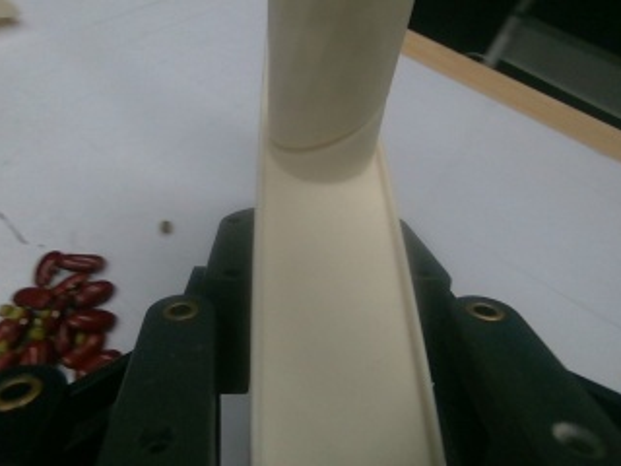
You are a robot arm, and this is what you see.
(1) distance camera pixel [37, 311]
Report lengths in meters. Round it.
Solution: About 0.14 meters.
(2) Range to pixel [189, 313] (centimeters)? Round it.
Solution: Close to 7 centimeters.
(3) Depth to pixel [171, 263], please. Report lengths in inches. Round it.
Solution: 7 inches, roughly.
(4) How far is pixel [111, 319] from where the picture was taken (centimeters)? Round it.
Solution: 15 centimeters.
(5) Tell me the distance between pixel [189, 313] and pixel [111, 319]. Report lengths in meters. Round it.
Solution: Approximately 0.09 meters.
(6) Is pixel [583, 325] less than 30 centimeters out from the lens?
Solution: Yes.
